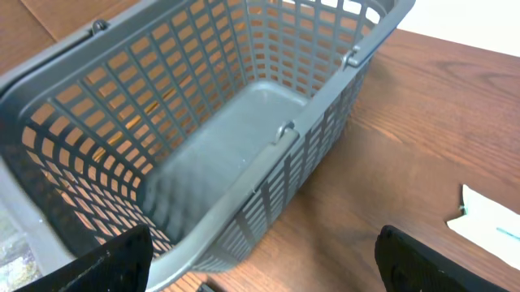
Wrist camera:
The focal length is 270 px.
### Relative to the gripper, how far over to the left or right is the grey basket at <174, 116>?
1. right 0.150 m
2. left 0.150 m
2. left 0.150 m

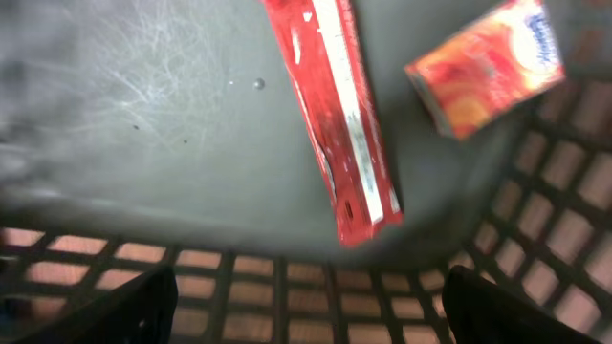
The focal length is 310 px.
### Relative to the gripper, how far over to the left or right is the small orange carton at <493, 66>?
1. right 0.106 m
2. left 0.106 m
1. right 0.106 m

